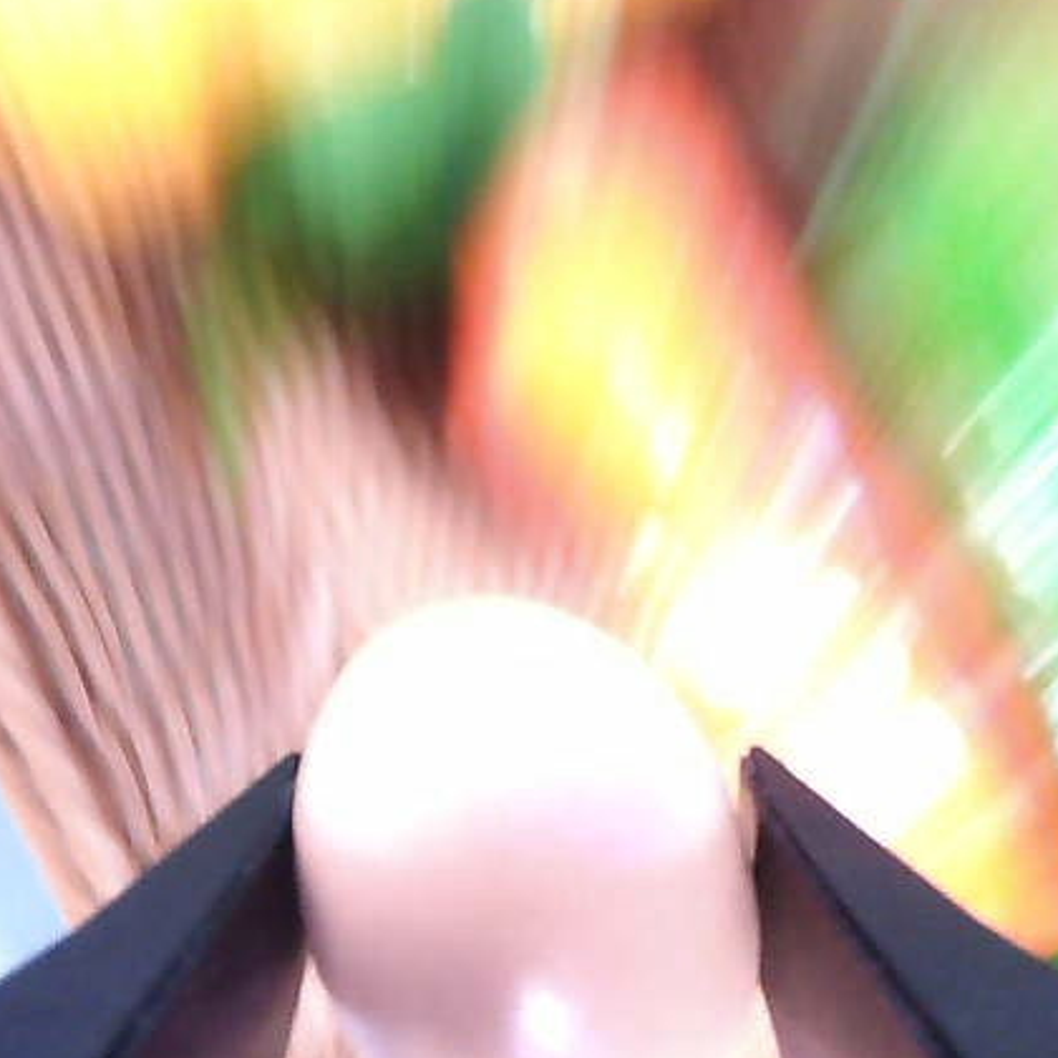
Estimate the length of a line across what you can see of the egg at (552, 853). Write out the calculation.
Actual span: about 4.0 cm
Endpoints: (298, 853), (741, 853)
Apparent span = 741 - 298 = 443 px
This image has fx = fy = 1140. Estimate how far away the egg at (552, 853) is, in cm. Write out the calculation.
Depth = focal length * actual span / apparent span = 1140 * 4.0 / 443 = 10.3 cm
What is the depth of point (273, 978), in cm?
10.0
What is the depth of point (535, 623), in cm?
11.3
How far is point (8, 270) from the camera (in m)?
0.20
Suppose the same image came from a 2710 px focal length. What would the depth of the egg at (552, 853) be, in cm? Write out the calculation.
Depth = focal length * actual span / apparent span = 2710 * 4.0 / 443 = 24.5 cm
